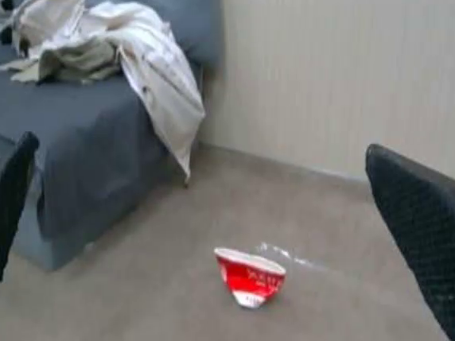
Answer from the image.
camera-to-crushed red cup distance:
33.2 in.
the crushed red cup major axis length:
5.0 in.
